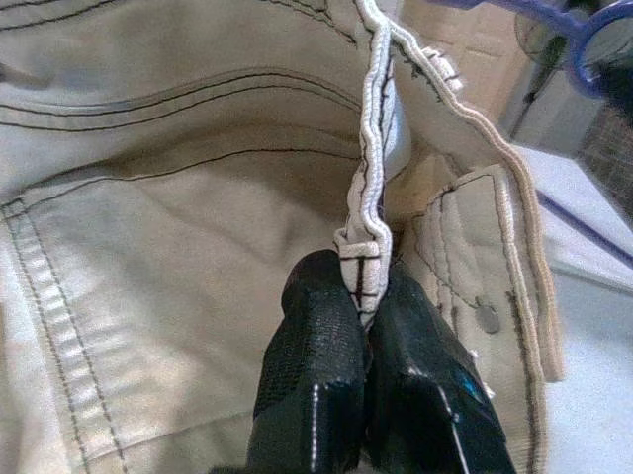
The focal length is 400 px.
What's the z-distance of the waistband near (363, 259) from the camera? 7.0 centimetres.
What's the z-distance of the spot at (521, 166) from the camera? 8.2 centimetres.
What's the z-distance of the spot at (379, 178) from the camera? 7.2 centimetres.
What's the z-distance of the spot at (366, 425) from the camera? 6.3 centimetres.
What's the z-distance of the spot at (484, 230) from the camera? 8.8 centimetres.
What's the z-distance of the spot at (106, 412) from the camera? 9.7 centimetres.
